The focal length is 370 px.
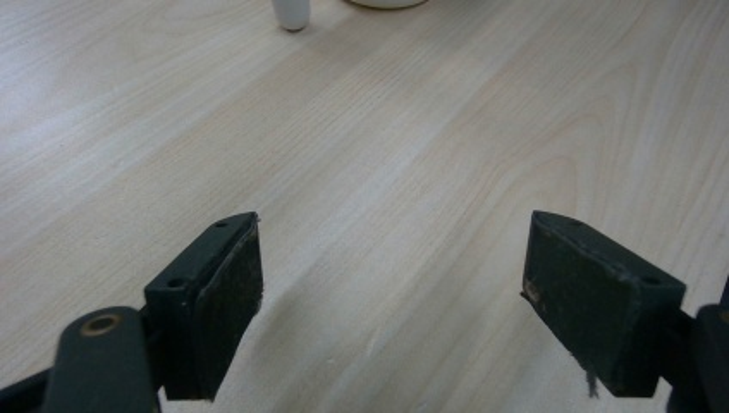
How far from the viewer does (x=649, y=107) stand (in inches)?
6.45

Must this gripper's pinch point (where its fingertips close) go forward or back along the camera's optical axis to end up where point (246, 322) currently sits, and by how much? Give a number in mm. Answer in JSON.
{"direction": "back", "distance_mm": 27}

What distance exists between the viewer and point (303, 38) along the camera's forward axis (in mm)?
182

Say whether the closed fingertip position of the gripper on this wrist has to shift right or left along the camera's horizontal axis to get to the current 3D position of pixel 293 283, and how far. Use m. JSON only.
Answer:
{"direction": "left", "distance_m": 0.033}

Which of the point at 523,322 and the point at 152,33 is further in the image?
the point at 152,33

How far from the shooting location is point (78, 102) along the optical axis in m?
0.156

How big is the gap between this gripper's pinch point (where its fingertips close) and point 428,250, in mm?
20

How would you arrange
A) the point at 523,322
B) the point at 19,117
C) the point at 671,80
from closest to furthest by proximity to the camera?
1. the point at 523,322
2. the point at 19,117
3. the point at 671,80

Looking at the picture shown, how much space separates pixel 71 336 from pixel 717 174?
208 millimetres

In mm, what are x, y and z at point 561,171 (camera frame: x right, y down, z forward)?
(77, -13, 144)

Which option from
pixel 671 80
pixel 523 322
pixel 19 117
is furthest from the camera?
pixel 671 80

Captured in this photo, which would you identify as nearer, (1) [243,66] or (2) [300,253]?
(2) [300,253]

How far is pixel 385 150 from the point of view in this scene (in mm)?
147

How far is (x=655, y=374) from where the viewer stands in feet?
0.214

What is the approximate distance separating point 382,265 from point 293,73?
0.329 ft

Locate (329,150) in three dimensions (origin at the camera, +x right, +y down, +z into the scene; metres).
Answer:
(-0.013, -0.022, 0.146)

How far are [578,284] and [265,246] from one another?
92 millimetres

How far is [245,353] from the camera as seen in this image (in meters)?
0.107

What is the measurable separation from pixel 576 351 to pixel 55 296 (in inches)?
5.67

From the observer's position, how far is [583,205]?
5.37 inches

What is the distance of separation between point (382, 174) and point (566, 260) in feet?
0.249

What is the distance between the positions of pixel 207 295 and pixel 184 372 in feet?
0.045

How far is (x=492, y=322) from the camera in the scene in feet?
0.373

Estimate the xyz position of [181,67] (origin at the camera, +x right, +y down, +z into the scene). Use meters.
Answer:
(-0.083, -0.063, 0.169)

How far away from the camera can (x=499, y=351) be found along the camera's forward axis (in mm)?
110

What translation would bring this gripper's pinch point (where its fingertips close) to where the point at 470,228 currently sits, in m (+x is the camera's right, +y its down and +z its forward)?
(0.027, 0.001, 0.018)

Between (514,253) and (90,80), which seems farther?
(90,80)
